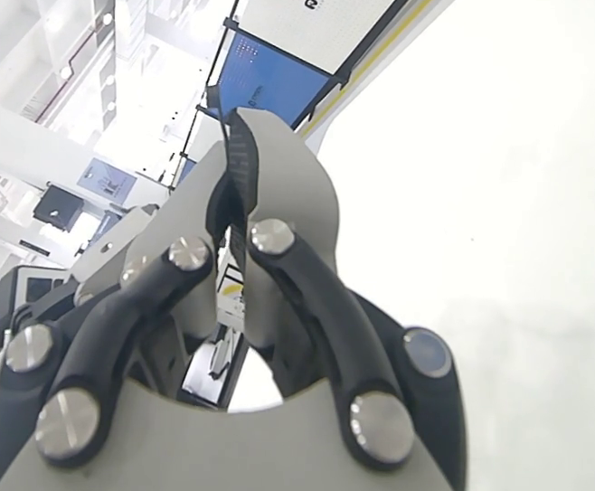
For this image, is point 567,275 less than 50 cm away from the camera?
Options: Yes | No
Yes
Is the distance from the camera to point 485,143 smaller than the distance from the camera to point 10,61?
Options: No | Yes
Yes
Tell me how far it is between point 428,152 and point 485,143.
Options: 6.9 cm | 1.3 cm | 2.3 cm | 4.0 cm
6.9 cm
If I'm looking through this camera, how far away is point 201,13?
Options: 1324.9 cm | 743.8 cm | 417.6 cm
743.8 cm
